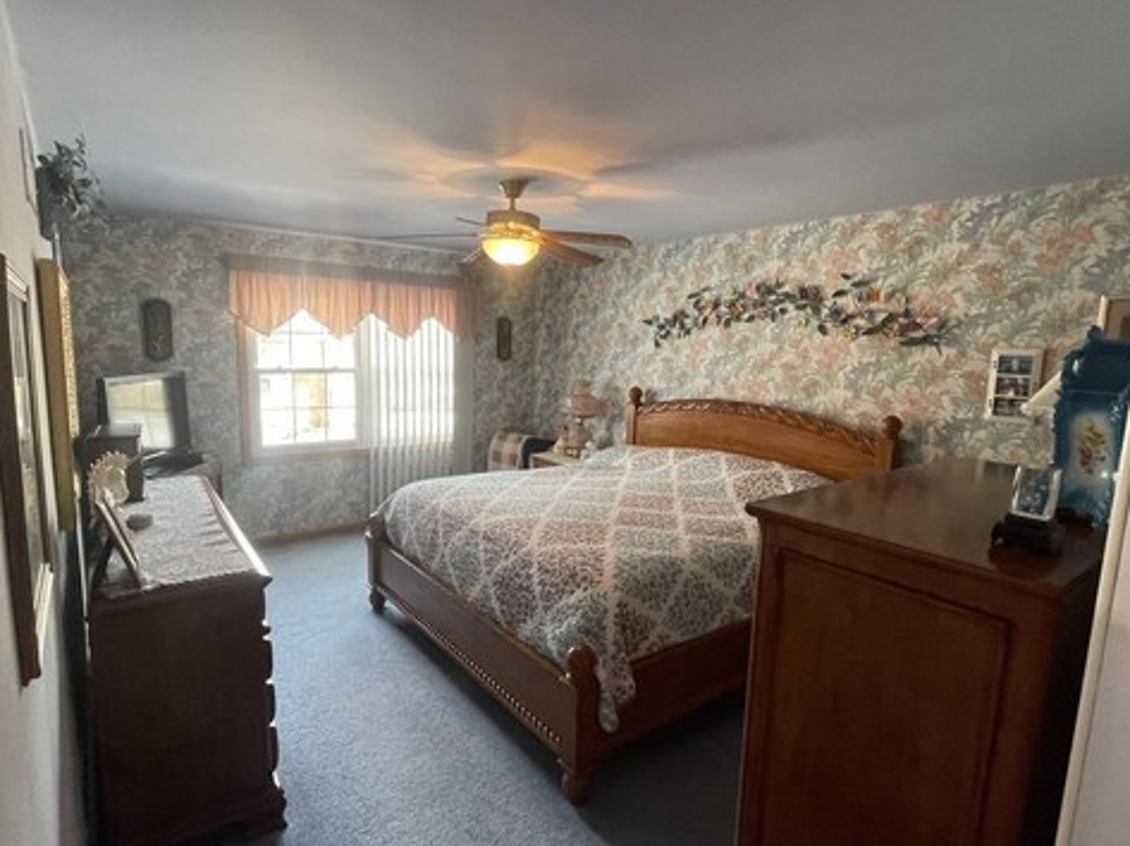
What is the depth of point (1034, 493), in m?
0.938
